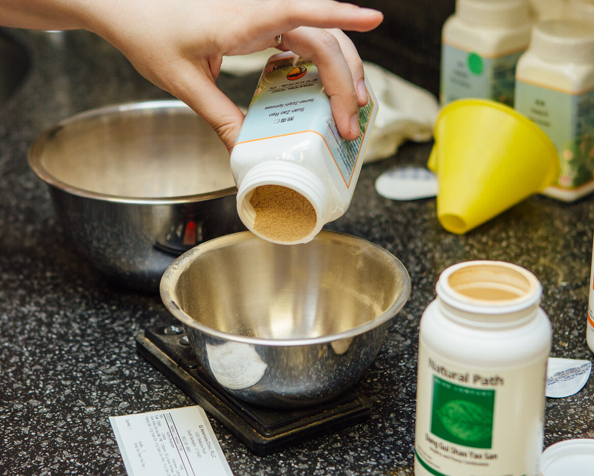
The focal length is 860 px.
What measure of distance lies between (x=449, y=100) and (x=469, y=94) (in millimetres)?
41

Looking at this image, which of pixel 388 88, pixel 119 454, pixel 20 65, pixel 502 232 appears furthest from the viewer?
pixel 20 65

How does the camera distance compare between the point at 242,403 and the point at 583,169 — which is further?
the point at 583,169

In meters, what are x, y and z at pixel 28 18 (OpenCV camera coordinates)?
(-0.27, -0.22, 0.86)

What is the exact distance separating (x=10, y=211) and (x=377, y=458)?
64 centimetres

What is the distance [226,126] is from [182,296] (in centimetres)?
15

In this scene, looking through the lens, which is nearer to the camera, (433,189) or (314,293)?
(314,293)

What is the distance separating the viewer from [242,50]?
28.3 inches

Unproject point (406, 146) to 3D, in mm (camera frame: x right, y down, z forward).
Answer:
(152, -126, 1183)

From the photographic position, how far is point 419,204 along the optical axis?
3.46ft

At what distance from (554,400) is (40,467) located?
42 cm

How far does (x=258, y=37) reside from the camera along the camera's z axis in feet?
2.28

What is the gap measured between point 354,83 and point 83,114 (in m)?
0.38

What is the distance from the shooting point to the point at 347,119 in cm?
68

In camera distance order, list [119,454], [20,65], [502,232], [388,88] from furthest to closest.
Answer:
[20,65] → [388,88] → [502,232] → [119,454]

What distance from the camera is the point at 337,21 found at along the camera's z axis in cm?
65

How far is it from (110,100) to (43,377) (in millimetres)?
654

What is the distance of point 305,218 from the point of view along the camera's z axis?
0.68 meters

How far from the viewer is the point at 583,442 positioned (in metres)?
0.65

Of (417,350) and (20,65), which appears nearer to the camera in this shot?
(417,350)

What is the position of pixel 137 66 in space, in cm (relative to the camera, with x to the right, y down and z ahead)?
(-15, -16, 80)

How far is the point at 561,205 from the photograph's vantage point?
1029mm

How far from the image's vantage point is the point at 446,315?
551 mm
